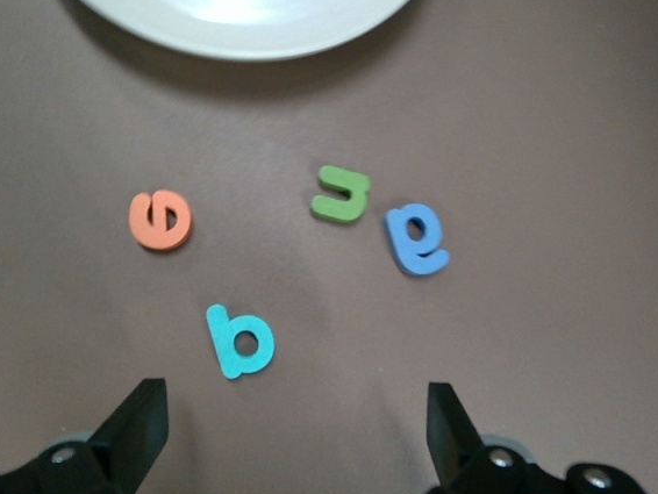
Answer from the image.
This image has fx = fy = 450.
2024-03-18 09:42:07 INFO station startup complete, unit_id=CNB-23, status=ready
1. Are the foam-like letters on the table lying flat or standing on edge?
Lying flat
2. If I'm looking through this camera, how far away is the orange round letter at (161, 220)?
7.6 inches.
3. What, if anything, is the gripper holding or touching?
The gripper isn't holding or touching anything.
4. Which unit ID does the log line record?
The log line records the unit ID CNB-23.
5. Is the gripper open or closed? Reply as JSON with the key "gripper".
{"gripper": "open"}
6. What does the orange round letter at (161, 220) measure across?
1.1 inches.
